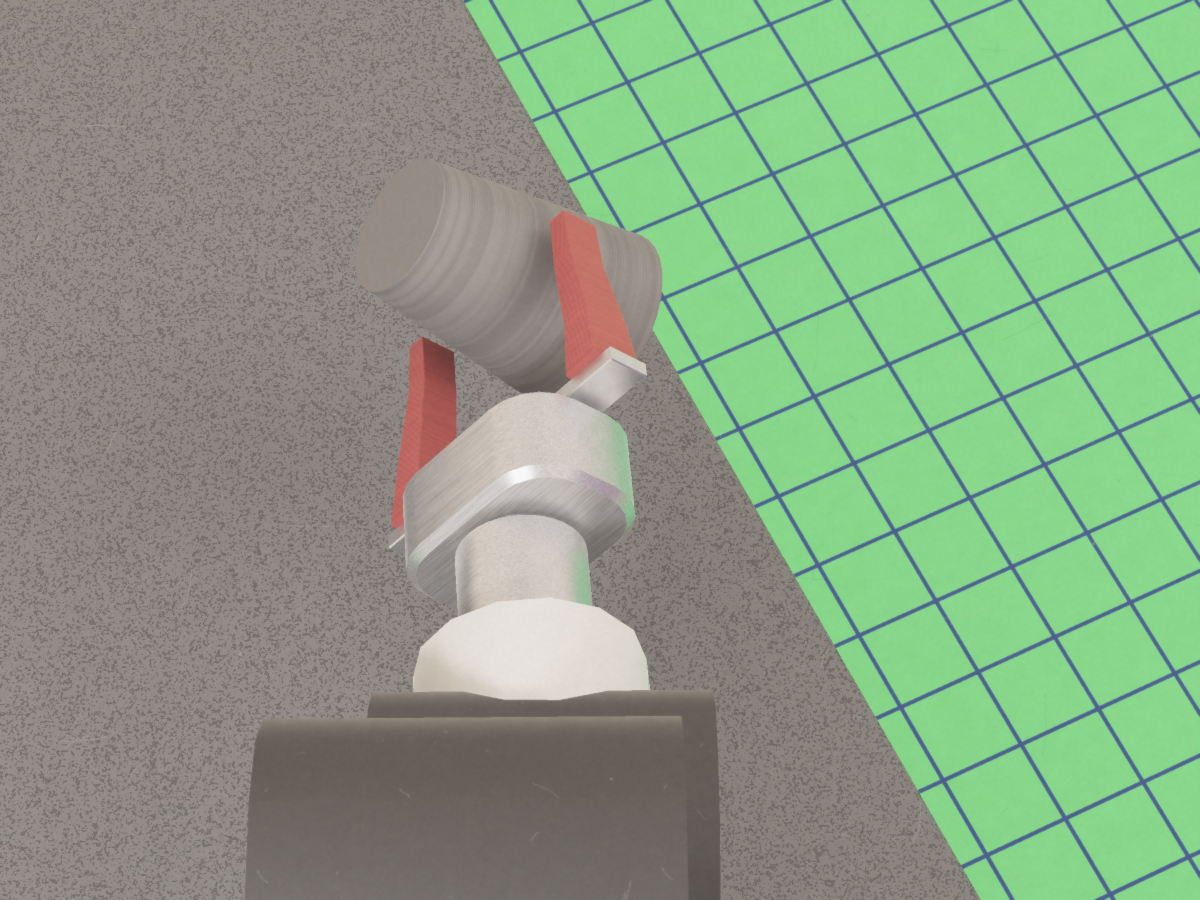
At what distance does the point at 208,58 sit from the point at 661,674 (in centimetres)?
33.3

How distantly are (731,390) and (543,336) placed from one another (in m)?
0.892

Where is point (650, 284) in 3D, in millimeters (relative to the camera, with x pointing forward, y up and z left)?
(1258, 59, -18)

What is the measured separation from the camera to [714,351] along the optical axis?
2.142 m

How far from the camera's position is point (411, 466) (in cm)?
124.1

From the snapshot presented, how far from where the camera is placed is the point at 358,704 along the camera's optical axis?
1.317 m

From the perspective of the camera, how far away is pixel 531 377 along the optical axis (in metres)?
1.257

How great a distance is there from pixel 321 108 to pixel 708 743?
459 mm

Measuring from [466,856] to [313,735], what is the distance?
5.6 cm

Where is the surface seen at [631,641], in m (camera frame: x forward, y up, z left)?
(1.133, -0.061, -0.010)

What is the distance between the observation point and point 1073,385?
2131 mm

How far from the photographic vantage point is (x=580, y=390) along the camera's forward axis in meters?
1.179

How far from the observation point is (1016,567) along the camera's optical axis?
2072 mm

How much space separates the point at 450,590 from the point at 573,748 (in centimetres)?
32.2

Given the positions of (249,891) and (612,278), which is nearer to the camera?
(249,891)

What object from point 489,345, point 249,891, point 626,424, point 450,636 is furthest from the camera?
point 626,424

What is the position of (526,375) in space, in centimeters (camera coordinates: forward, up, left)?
(125.6, 2.6, 2.6)

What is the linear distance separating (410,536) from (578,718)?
0.973 ft

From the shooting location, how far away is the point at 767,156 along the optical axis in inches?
86.94

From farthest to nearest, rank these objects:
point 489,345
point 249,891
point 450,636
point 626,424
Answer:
1. point 626,424
2. point 489,345
3. point 450,636
4. point 249,891

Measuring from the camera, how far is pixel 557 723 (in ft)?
2.938

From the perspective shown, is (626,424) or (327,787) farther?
(626,424)
